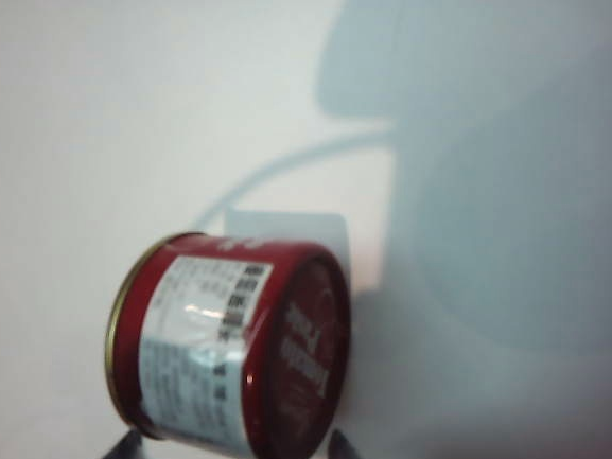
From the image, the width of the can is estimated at 44 mm.
